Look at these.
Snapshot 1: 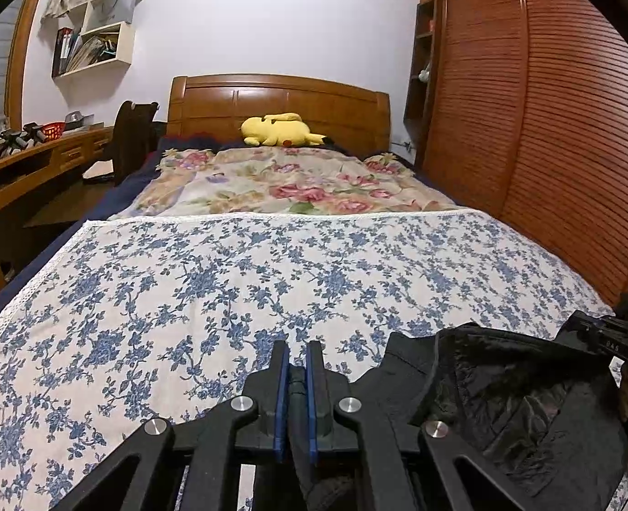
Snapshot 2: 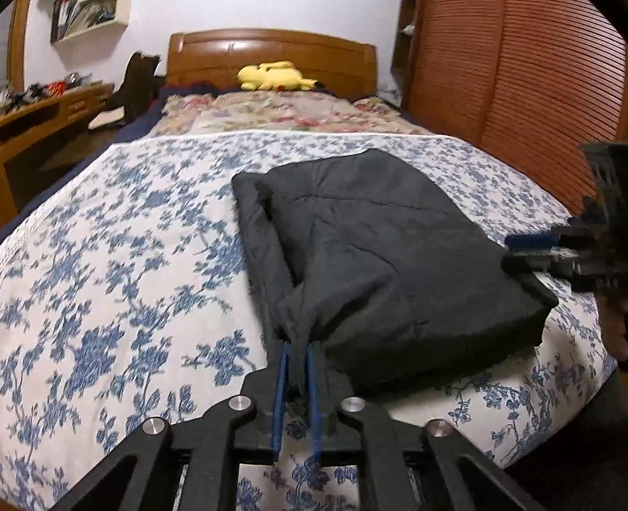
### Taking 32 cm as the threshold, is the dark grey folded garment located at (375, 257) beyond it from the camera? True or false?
false

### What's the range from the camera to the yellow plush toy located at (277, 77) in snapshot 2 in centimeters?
141.7 cm

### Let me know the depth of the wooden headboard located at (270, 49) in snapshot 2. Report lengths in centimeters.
145.0 cm

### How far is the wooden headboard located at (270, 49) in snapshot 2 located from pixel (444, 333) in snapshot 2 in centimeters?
192.1 cm

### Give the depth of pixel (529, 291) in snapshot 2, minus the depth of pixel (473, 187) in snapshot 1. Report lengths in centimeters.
-97.8 cm

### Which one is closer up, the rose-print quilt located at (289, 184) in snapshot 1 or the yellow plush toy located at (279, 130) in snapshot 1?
the rose-print quilt

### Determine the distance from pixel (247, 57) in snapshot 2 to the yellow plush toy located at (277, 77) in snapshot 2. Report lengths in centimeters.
29.0 cm

